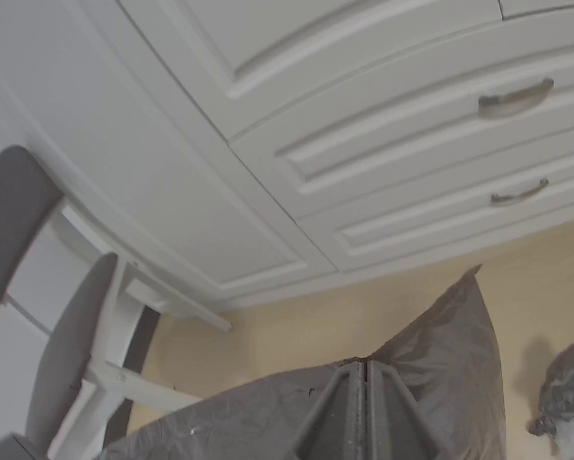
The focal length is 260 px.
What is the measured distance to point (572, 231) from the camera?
0.322m

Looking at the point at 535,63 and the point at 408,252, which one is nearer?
the point at 535,63

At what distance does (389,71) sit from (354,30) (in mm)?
63

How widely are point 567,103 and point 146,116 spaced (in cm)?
62.4

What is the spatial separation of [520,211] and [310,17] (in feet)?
1.557

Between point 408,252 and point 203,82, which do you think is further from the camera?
point 408,252

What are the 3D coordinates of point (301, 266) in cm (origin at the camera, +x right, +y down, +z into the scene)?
(3.2, 8.3, 59.2)

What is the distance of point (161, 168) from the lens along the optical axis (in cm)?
44.4

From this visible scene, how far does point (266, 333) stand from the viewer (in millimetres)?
714

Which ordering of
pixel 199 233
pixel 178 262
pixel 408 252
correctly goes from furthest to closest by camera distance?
pixel 178 262
pixel 199 233
pixel 408 252

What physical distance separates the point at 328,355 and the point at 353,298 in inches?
5.94

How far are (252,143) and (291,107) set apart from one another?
0.276ft

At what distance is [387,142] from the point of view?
32.7 cm

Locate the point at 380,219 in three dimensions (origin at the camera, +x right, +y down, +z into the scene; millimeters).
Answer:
(168, -20, 440)

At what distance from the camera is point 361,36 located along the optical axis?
239 millimetres

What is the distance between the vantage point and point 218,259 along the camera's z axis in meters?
0.631

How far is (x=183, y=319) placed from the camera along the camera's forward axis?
1043 millimetres

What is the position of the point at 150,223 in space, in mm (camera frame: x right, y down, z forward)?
(-310, -14, 572)

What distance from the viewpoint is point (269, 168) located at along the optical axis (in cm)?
40.4

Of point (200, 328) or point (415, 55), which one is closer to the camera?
point (415, 55)

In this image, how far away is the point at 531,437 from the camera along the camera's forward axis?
0.202m

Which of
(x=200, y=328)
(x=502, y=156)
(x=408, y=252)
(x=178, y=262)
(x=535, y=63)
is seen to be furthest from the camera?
(x=200, y=328)

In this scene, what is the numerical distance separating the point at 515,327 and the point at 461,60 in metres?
0.452
